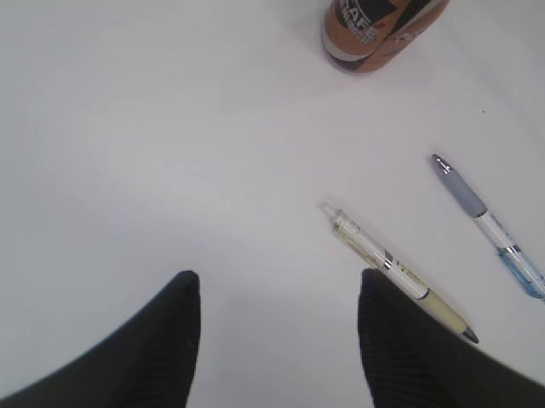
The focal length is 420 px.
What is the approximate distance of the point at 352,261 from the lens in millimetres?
295

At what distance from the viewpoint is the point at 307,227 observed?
29.2 cm

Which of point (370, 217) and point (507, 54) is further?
point (507, 54)

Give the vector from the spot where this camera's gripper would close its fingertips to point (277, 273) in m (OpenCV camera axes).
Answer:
(0.001, 0.025, 0.165)

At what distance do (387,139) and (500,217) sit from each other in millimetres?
105

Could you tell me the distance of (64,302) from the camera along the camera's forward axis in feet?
0.854

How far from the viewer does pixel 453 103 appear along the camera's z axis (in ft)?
1.051

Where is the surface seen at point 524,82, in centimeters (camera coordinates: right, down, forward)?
(19.8, -8.5, 33.3)

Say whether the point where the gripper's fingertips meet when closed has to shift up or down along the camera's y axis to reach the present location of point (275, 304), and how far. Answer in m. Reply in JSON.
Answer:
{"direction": "down", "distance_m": 0.046}

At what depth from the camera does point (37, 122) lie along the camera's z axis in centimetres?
26.7

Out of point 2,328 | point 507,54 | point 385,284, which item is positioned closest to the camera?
point 385,284

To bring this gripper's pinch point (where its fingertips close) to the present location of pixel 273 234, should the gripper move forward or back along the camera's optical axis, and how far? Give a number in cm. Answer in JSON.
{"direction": "forward", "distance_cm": 16.7}

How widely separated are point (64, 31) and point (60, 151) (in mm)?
79

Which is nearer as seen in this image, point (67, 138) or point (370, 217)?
point (67, 138)

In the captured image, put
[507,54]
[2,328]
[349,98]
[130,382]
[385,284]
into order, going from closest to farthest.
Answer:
[130,382], [385,284], [2,328], [349,98], [507,54]

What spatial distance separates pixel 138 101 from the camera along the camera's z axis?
0.279 m

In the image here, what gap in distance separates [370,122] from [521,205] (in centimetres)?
13.4

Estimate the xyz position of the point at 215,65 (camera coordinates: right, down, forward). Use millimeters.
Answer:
(-40, -87, 290)

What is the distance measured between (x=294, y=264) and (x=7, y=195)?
18.6 cm

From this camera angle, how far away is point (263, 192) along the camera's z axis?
28.9cm

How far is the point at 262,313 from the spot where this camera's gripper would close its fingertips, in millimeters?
168

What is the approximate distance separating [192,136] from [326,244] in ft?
0.390

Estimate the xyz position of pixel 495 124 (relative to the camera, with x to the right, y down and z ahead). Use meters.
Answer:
(0.171, -0.051, 0.325)

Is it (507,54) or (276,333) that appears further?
(507,54)

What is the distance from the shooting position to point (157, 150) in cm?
27.8

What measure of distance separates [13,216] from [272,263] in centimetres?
16.4

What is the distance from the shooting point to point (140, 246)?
271 mm
